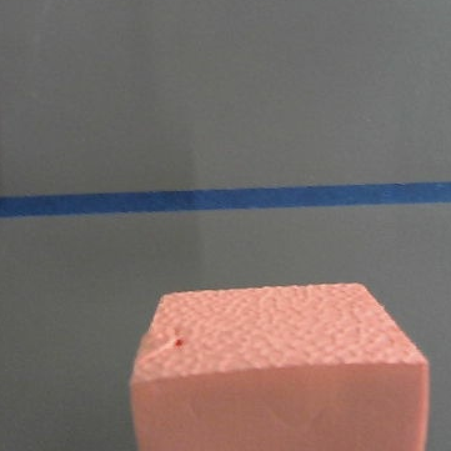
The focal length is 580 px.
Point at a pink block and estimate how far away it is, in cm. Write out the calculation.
Pixel: (272, 369)
Edge pixels: (134, 367), (427, 367)
Apparent span = 427 − 134 = 293 px
Real span ≈ 5.8 cm
Distance from the camera = focal length × real span / apparent span = 580 × 5.8 / 293 = 11.5 cm
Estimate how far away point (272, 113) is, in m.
0.28
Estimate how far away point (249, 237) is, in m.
0.28
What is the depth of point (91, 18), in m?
0.29
